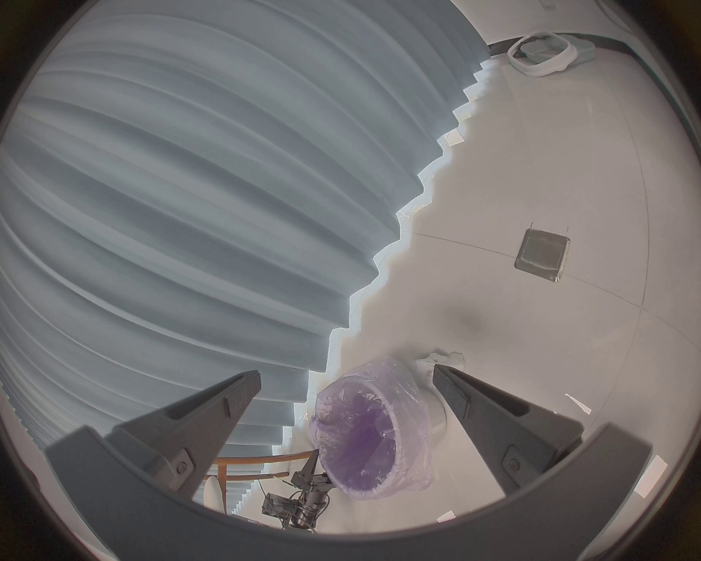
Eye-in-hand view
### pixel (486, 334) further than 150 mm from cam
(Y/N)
Y

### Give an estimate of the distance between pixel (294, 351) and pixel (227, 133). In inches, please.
28.3 in

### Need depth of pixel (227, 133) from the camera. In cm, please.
34.8 cm

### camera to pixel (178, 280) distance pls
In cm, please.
44.9 cm

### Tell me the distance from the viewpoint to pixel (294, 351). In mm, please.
670 mm

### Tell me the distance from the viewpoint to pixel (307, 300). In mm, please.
639 mm

